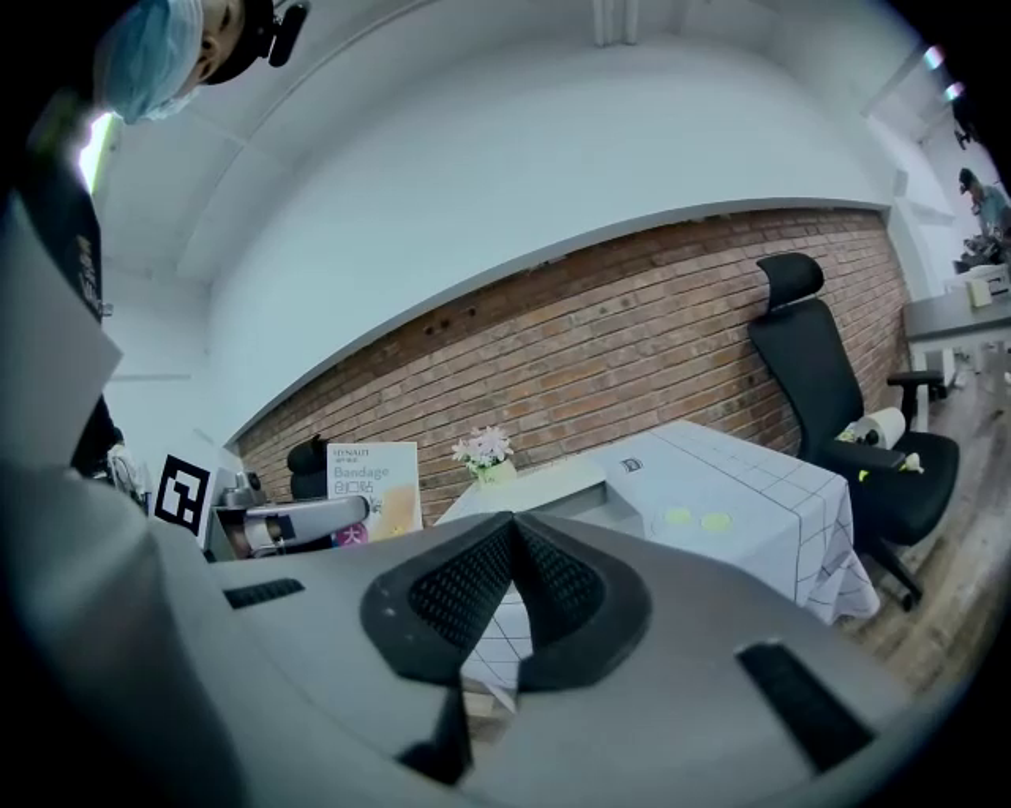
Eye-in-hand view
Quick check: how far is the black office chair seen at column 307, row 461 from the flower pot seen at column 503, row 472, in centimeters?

102.5 cm

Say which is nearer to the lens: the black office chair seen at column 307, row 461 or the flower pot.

The flower pot

